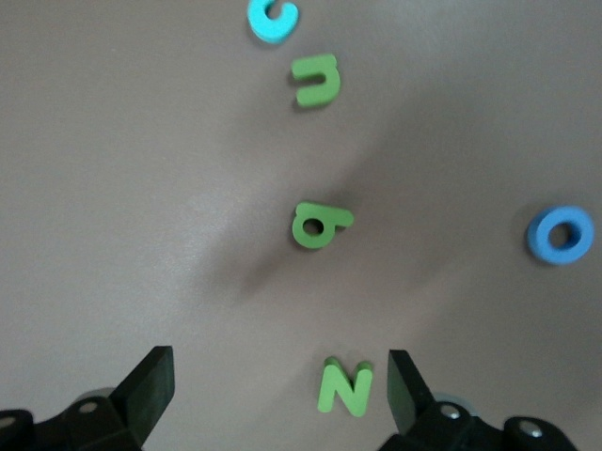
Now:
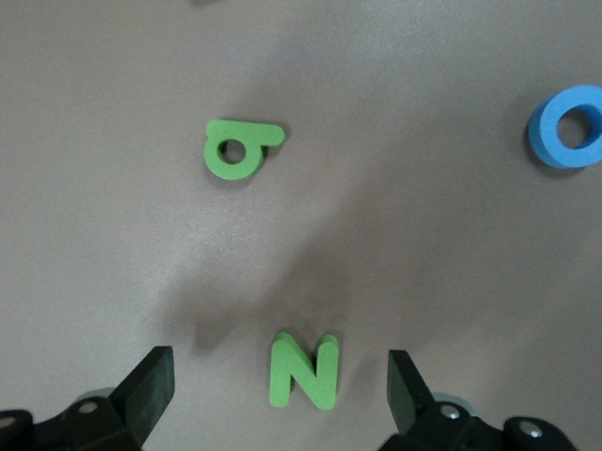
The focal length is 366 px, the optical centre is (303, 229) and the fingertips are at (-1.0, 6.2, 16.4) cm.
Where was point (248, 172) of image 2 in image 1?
[323, 244]
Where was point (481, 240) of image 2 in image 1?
[484, 304]
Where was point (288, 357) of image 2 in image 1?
[334, 377]
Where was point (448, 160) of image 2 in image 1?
[467, 246]
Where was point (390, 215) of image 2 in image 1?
[421, 282]
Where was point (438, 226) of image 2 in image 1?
[455, 292]
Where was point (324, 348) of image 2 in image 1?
[362, 373]
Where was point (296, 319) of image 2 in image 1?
[342, 350]
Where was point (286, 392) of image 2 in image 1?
[330, 402]
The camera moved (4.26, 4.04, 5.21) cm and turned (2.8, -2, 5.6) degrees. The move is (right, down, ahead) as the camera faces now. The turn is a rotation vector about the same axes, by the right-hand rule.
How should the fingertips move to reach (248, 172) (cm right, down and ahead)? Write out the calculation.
Same point in image 1: (323, 244)
Lens distortion: small
Corrected for the turn = (323, 244) rotated by (-2.8, 2, -5.6) degrees = (338, 259)
Disparity in x = 338 - 248 = 90 px
Pixels from centre = 338 - 303 = 35 px
Depth = (focal length * move right - pixels from centre * move ahead) / disparity = (366 * 4.26 - 35 * 5.21) / 90 = (1559.16 - 182.35) / 90 = 1376.81 / 90 = 15.3 cm
Right of the camera = (x - centre x) * depth / focal length = (248 - 303) * 15.3 / 366 = -2.3 cm
Down from the camera = (y - centre y) * depth / focal length = (172 - 229) * 15.3 / 366 = -2.4 cm
From the fingertips = (right, down, depth) - fingertips = (-2.3, -2.4, 15.3) - (-1.0, 6.2, 16.4) = (-1.3, -8.6, -1.1) cm
If I closed now, would that point be between the fingertips? no
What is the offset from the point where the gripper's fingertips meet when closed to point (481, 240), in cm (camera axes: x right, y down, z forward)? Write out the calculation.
Same point in image 1: (484, 304)
Lens distortion: small
Corrected for the turn = (484, 304) rotated by (-2.8, 2, -5.6) degrees = (510, 305)
Disparity in y = 305 - 240 = 65 px
Pixels from centre = 305 - 229 = 76 px
Depth = (focal length * move down - pixels from centre * move ahead) / disparity = (366 * 4.04 - 76 * 5.21) / 65 = (1478.64 - 395.96) / 65 = 1082.68 / 65 = 16.7 cm
Right of the camera = (x - centre x) * depth / focal length = (481 - 303) * 16.7 / 366 = 8.1 cm
Down from the camera = (y - centre y) * depth / focal length = (240 - 229) * 16.7 / 366 = 0.5 cm
From the fingertips = (right, down, depth) - fingertips = (8.1, 0.5, 16.7) - (-1.0, 6.2, 16.4) = (9.1, -5.7, 0.3) cm
If I closed now, would that point be between the fingertips? no
